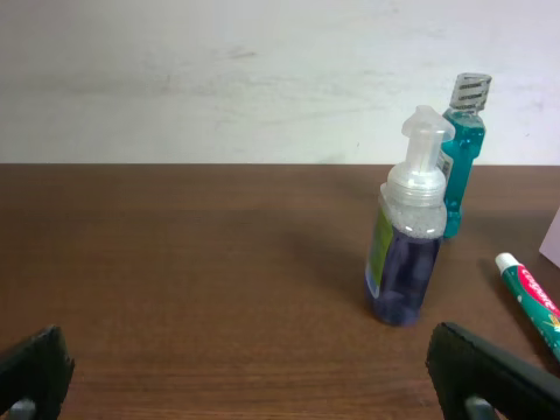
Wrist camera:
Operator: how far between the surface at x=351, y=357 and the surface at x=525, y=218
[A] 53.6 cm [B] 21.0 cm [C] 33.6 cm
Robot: [C] 33.6 cm
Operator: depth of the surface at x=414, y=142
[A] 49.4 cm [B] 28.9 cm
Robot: [B] 28.9 cm
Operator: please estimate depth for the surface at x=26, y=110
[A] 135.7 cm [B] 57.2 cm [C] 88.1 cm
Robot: [B] 57.2 cm
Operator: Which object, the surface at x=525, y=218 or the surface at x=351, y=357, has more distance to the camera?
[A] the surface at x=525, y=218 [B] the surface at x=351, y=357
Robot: [A] the surface at x=525, y=218
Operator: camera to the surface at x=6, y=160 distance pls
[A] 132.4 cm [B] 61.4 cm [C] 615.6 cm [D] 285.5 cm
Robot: [B] 61.4 cm
